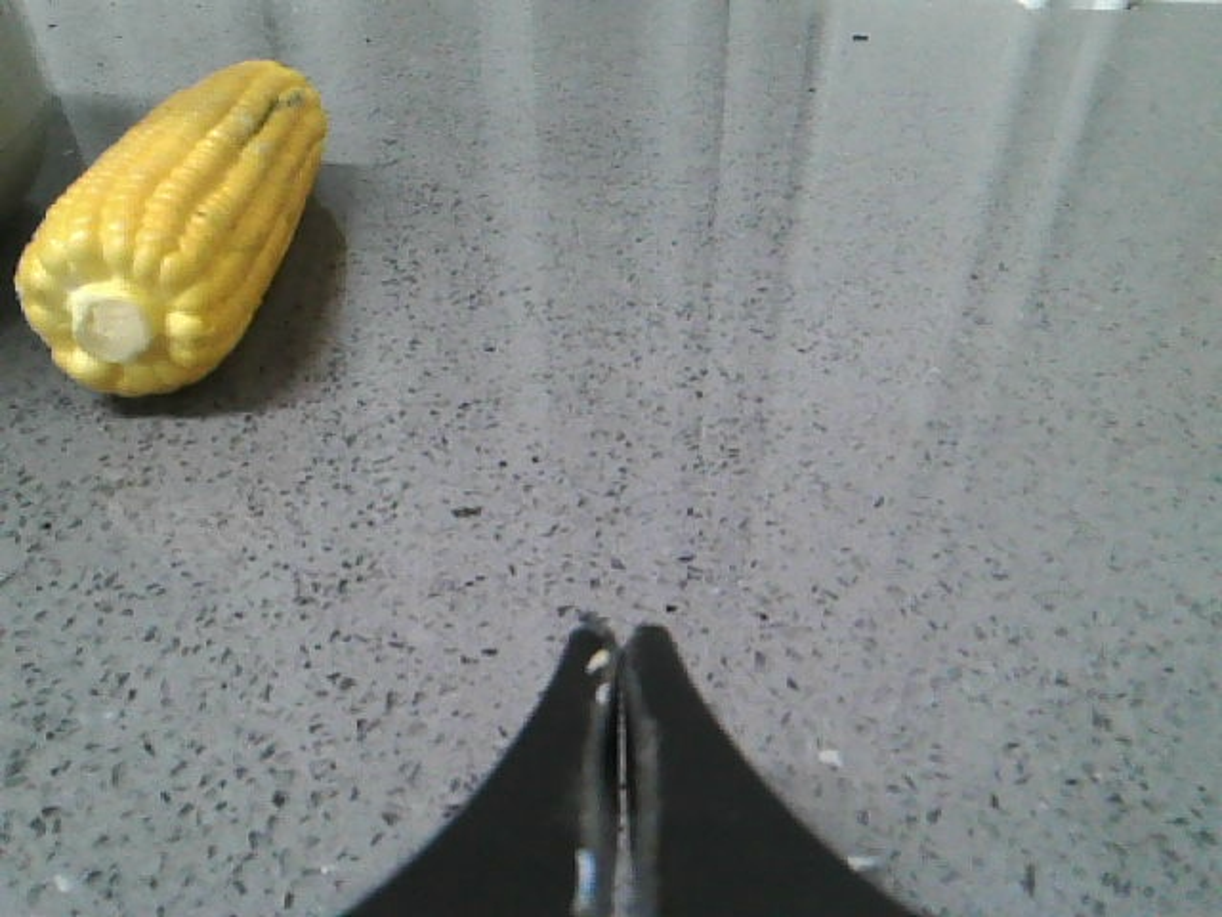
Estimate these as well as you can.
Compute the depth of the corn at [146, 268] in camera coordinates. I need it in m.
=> 0.200 metres
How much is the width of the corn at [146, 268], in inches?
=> 2.0 inches
